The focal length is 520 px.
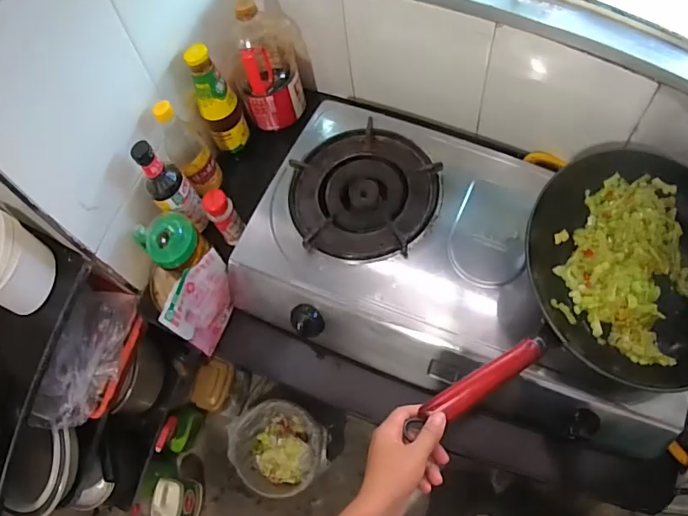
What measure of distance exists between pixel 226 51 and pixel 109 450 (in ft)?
2.685

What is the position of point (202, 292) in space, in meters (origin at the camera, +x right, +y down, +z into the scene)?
(-0.214, 0.048, 0.753)

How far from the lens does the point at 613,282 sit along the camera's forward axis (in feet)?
2.059

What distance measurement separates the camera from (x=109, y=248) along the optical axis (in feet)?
2.541

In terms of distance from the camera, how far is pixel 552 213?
2.089 ft

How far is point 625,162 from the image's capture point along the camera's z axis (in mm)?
664

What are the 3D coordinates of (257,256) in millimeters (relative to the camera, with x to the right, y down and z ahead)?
(-134, -3, 786)

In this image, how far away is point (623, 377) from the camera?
59.7cm

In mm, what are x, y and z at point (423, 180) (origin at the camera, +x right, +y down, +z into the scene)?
(118, -119, 774)

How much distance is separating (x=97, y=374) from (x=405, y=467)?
63.1 centimetres

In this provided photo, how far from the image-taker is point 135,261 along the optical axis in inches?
33.93

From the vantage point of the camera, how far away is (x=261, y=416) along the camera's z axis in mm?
1299

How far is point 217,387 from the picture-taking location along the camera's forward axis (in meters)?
1.281

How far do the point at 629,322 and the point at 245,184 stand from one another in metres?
0.725

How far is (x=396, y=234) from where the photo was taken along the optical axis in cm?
72.7

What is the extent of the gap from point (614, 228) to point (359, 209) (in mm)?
380
